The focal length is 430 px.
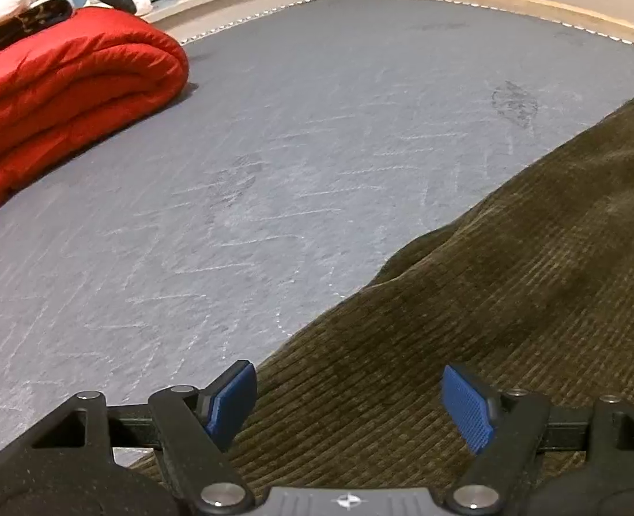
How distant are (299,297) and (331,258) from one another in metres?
0.050

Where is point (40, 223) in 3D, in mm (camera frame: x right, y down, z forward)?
(-428, -55, 560)

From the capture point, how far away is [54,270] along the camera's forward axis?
45.9 centimetres

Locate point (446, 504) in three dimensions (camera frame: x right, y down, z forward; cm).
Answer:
(2.0, 3.9, 5.7)

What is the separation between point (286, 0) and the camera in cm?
129.9

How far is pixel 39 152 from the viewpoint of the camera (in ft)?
2.169

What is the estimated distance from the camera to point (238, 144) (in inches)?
23.00

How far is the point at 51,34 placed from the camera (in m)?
0.599

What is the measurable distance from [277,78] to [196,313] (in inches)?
21.74

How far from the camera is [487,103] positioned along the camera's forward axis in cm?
55.5

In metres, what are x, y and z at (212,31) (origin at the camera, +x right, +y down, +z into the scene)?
(-0.347, -0.728, 1.224)

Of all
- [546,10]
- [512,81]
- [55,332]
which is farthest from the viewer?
[546,10]

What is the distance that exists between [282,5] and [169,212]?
1.152 m

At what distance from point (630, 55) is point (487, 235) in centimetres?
79.3

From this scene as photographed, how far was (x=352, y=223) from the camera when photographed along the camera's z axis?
1.351ft

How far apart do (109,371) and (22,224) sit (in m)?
0.409

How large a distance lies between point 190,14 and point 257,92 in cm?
71.3

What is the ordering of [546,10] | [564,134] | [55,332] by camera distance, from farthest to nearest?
[546,10] > [564,134] > [55,332]

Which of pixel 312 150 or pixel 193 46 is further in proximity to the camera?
pixel 193 46

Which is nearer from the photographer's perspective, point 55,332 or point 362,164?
point 55,332

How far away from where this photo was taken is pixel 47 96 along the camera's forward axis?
1.979 ft

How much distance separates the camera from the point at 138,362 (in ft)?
1.092

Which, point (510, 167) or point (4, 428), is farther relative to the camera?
point (510, 167)
